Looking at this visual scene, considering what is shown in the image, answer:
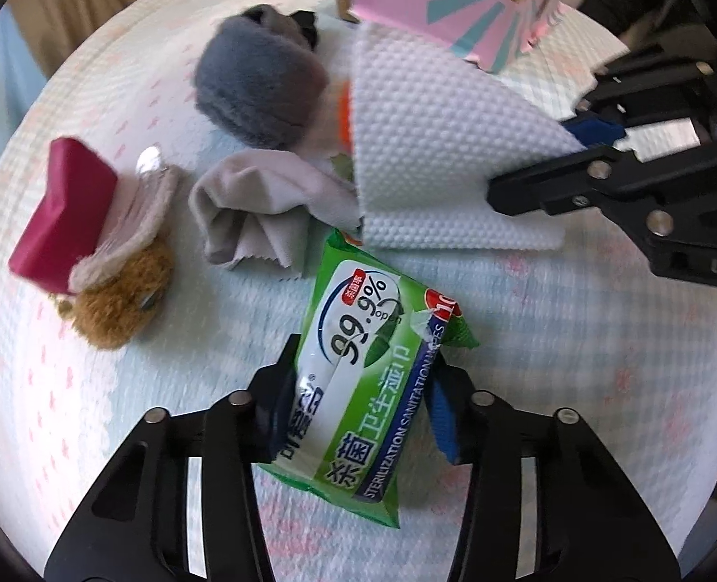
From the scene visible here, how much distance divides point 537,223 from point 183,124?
24.5cm

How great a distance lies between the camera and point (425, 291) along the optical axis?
0.326 feet

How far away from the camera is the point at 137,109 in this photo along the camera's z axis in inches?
7.37

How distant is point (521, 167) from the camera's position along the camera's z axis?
84 millimetres

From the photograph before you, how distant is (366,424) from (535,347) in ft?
0.312

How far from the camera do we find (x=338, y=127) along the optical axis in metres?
0.165

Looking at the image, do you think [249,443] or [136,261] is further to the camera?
[136,261]

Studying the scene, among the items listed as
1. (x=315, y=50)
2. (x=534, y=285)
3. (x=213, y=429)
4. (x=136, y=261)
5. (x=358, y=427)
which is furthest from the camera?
(x=315, y=50)

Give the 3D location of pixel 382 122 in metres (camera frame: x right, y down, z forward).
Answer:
(0.007, -0.052, 0.082)

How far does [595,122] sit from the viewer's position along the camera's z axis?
6.6cm

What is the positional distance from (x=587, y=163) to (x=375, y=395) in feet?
0.325

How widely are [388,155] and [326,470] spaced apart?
0.342ft

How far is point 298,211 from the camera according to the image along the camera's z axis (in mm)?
131

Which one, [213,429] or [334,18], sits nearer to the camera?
[213,429]

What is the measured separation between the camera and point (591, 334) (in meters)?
0.127

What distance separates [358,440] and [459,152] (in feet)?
0.316

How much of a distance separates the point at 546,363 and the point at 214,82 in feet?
0.730

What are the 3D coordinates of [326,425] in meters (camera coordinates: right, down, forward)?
(-0.010, 0.041, 0.085)

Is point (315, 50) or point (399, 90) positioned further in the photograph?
point (315, 50)

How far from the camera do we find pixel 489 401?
0.077 meters

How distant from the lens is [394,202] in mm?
113

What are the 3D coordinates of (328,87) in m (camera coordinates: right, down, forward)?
(-0.022, -0.144, 0.176)

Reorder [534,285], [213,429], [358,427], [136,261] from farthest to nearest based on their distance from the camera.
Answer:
[534,285]
[136,261]
[358,427]
[213,429]
